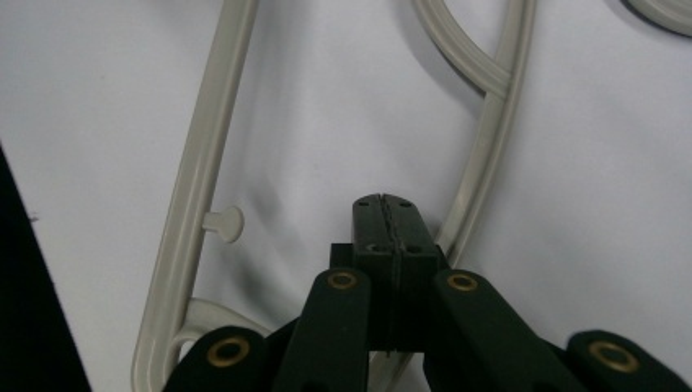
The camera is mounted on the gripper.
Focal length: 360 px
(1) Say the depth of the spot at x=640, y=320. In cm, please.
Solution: About 9.9 cm
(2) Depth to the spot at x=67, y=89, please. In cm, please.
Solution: About 14.6 cm
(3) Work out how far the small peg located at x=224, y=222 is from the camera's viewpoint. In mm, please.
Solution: About 106 mm
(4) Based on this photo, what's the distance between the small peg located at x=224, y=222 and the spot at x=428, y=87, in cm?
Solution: About 8.3 cm
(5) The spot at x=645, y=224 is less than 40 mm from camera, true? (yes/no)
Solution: No
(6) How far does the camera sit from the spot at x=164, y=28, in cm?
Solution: About 14.8 cm
